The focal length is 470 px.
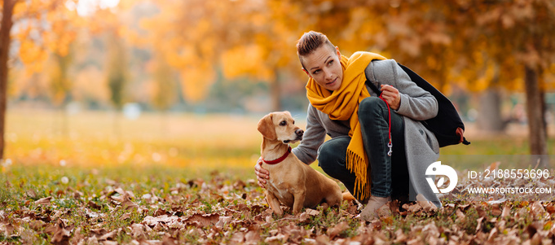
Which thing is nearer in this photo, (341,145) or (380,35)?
(341,145)

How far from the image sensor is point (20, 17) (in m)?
9.14

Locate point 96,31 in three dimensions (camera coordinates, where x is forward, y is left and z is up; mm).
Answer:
(10572, 4088, 2063)

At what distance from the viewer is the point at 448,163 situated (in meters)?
4.79

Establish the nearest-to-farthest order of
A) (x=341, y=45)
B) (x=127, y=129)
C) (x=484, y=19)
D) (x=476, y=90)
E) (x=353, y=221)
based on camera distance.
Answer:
(x=353, y=221), (x=484, y=19), (x=341, y=45), (x=476, y=90), (x=127, y=129)

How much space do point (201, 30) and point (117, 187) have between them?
33.4 feet

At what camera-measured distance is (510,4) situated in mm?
7757

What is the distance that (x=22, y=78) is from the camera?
33049 mm

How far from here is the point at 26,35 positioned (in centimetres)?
937

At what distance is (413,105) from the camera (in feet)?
11.8

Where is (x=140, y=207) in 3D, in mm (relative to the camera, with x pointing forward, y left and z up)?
(4395, 1287, -804)

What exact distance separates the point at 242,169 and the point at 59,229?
4.50 meters

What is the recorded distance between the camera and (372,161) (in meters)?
3.60

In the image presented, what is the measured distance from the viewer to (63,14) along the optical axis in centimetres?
975

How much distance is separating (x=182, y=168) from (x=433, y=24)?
528 cm

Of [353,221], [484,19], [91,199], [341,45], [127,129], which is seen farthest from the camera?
[127,129]

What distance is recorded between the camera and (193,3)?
49.1 feet

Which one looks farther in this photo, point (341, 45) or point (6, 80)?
point (341, 45)

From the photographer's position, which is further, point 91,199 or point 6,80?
point 6,80

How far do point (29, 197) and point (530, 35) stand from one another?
7.86 meters

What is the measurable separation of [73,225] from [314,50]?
2.38 m

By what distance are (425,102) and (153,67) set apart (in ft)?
93.7

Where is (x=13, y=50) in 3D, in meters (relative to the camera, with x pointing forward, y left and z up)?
(10.52, 5.93, 1.61)
